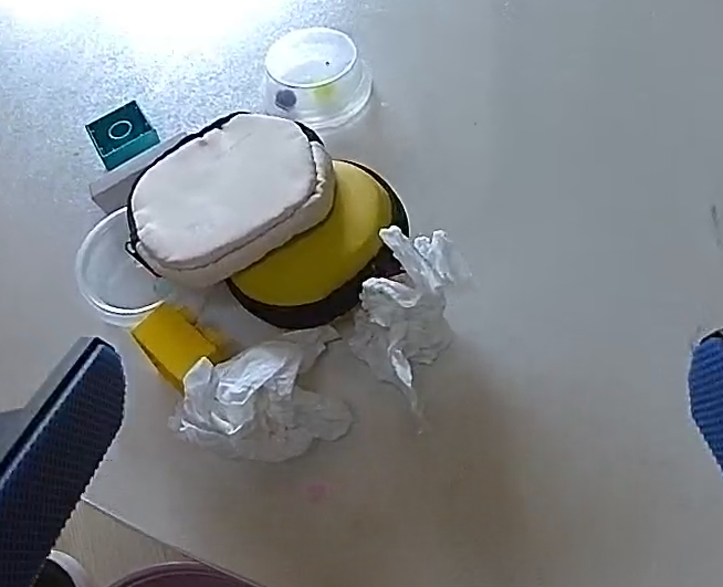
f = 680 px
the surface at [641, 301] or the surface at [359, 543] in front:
The surface at [359, 543].
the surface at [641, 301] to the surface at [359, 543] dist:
0.152 meters.
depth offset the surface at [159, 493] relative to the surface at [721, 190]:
-0.047 meters.
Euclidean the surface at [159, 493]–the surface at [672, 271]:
0.233 meters.
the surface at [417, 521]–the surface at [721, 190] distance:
0.211 meters.
